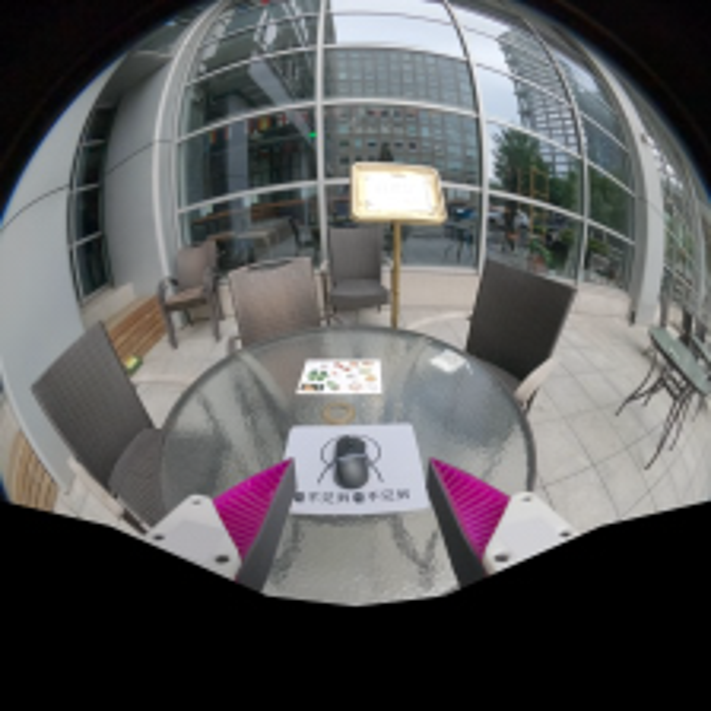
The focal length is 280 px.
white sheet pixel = (350, 503)
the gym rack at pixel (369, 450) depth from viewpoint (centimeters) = Can't see any gym rack
